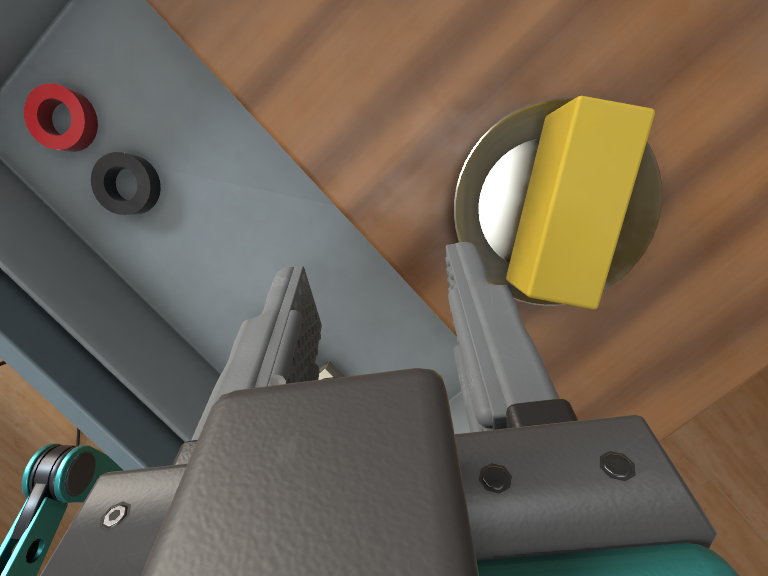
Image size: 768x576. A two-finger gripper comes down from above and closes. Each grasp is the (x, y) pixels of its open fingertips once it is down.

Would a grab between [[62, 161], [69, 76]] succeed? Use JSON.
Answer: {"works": true}

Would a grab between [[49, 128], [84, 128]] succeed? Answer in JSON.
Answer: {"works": false, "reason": "too_narrow"}

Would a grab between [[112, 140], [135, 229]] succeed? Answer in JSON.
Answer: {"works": true}

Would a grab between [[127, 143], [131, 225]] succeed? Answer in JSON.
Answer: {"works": true}

